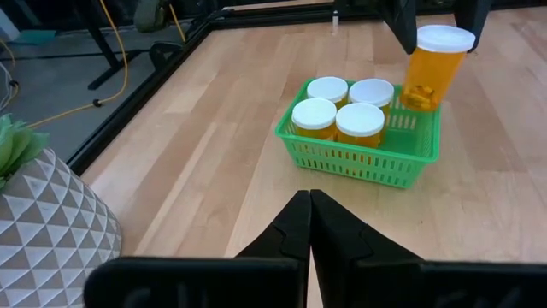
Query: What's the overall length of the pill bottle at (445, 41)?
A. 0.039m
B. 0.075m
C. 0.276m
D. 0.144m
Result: B
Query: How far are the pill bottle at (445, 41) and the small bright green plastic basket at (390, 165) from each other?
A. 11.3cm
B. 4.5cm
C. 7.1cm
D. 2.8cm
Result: A
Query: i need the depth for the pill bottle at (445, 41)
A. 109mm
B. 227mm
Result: B
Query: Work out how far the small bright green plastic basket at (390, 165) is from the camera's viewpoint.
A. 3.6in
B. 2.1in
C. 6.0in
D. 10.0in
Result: D
